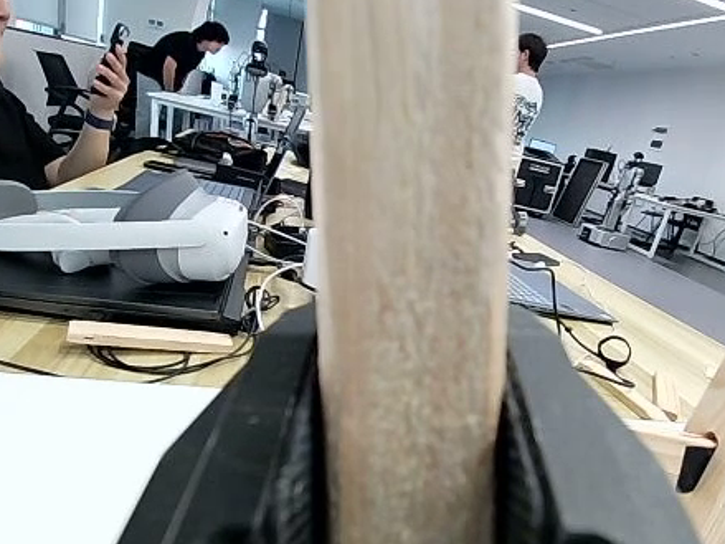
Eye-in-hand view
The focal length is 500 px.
If you measured straight from the point at 190,374 to the point at 464,275 with a ruler, what would you get? Around 0.435 m.
How far away from the viewer does the point at 463,524 sit? Around 0.062 m.
How far off is the point at 169,348 from the point at 354,491? Around 0.447 m.
Which has the lower depth value, the point at 354,491 or the point at 169,348? The point at 354,491.
The point at 481,415 and the point at 463,524: distance? Around 0.014 m.
I need to know which is nearer the camera, the point at 481,415 or the point at 190,374. The point at 481,415.
I'd like the distance from the camera to the point at 421,506. Around 0.062 m.
I'd like the distance from the camera to the point at 464,275. Around 0.060 m.
